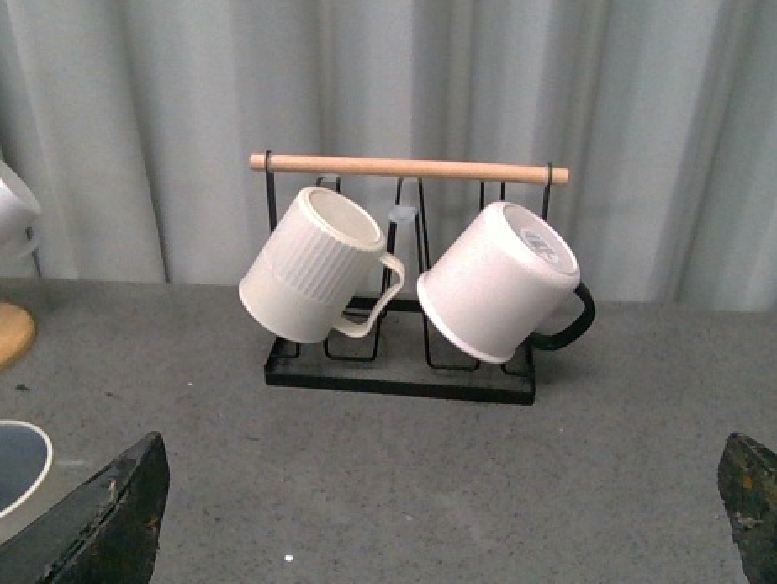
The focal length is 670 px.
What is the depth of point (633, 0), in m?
0.574
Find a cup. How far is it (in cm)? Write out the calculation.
Location: (317, 258)
Edges: (285, 337), (367, 213)
Span in pixels = sqrt((367 - 285)**2 + (337 - 213)**2) = 149 px
True span ~ 11.3 cm
Distance from the camera = focal length * true span / span in pixels = 670 * 11.3 / 149 = 50.8 cm
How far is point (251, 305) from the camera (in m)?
0.514
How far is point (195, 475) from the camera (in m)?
0.476
